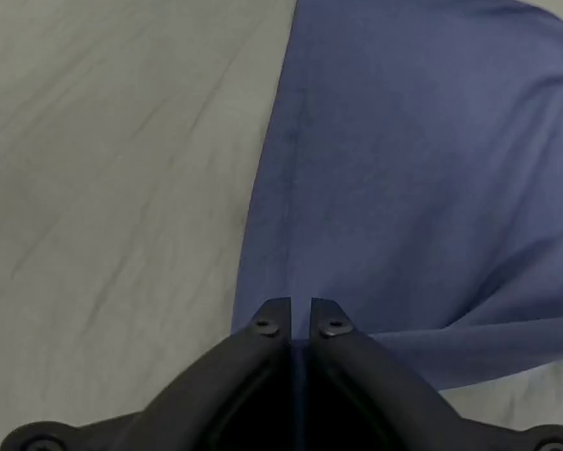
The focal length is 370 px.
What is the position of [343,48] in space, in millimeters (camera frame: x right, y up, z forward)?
(49, 139, 264)

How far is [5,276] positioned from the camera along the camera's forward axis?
166mm

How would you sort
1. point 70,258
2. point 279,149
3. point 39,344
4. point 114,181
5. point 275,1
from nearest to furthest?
point 39,344
point 70,258
point 114,181
point 279,149
point 275,1

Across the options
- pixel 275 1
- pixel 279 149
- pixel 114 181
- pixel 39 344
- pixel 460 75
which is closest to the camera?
pixel 39 344

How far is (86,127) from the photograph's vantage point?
0.694ft

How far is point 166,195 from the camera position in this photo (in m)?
0.20

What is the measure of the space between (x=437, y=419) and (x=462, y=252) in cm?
15.7

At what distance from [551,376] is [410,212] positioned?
0.14m

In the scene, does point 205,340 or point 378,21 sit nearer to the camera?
point 205,340

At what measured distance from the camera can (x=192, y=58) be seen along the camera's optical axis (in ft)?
0.81

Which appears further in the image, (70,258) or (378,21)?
(378,21)

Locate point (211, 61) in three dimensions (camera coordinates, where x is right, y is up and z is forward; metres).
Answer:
(-0.053, 0.120, 0.249)

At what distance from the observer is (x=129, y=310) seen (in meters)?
0.17

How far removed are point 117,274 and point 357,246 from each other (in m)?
0.13

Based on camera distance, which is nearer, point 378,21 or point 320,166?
point 320,166

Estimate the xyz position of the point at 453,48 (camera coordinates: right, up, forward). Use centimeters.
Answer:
(15.5, 15.2, 27.5)

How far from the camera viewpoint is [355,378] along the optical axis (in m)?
0.08

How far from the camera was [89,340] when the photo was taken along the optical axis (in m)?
0.16

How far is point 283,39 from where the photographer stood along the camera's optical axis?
10.58 inches

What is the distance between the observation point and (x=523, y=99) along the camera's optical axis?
25.5cm

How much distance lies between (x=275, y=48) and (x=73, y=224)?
0.19 meters

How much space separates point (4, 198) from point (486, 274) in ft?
0.94

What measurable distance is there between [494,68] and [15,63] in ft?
1.36
